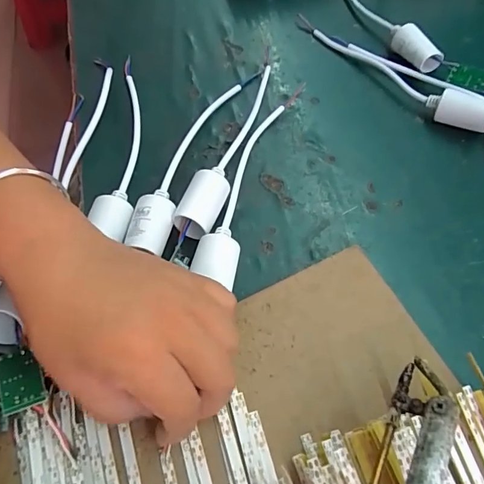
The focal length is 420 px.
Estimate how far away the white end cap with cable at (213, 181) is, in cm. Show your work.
Edges: (270, 66), (186, 236)
Actual span: about 14.8 cm
Span in the image = sqrt((270 - 186)^2 + (236 - 66)^2) = 190 px
Depth = focal length * actual span / span in the image = 420 * 14.8 / 190 = 32.7 cm
